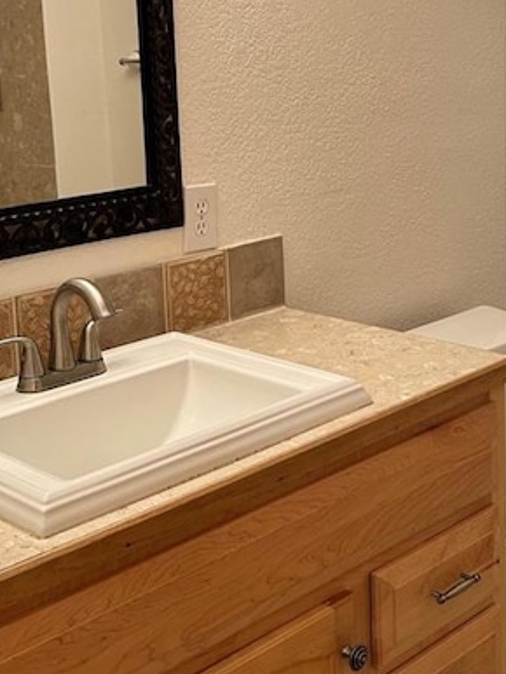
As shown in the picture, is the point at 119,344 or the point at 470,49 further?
the point at 470,49

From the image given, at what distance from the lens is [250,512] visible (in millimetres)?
1439

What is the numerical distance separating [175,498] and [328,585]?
355 mm

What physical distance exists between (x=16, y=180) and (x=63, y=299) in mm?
218

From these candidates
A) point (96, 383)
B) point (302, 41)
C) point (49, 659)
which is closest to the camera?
point (49, 659)

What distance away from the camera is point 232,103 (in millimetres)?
2001

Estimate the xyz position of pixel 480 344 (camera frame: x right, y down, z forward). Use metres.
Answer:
(0.47, 0.01, 2.28)

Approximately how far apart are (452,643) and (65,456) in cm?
68

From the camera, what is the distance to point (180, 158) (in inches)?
76.1

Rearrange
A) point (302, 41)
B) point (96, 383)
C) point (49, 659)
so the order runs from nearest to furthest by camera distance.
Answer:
point (49, 659)
point (96, 383)
point (302, 41)

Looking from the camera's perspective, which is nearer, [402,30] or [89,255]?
[89,255]

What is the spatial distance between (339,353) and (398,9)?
84 cm

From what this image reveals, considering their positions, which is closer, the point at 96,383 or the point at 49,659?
the point at 49,659

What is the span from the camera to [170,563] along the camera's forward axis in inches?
53.4

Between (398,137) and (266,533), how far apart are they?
1.13 m

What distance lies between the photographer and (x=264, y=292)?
2.10 m

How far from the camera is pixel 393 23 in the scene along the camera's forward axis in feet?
7.41

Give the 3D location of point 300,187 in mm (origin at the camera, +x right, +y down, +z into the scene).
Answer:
(94, -292, 2152)

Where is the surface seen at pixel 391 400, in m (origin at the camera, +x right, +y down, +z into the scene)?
(0.20, 0.09, 1.62)

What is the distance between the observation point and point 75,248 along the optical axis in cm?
182

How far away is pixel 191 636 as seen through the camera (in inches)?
55.4

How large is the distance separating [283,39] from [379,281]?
1.89 feet

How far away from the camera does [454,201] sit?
2.50 m
